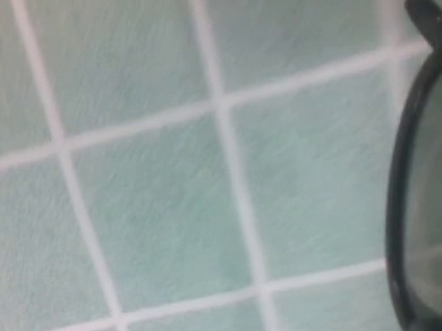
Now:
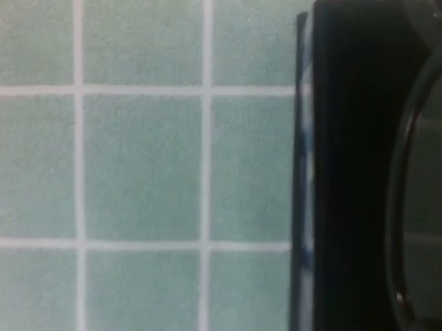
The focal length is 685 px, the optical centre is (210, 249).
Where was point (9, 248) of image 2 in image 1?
out of view
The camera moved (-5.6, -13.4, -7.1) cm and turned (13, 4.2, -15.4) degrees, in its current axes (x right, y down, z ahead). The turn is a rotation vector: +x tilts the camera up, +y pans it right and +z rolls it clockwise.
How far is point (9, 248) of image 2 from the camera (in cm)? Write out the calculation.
Same point in image 1: out of view, so can't triangulate
Estimated depth ≈ 24.1 cm
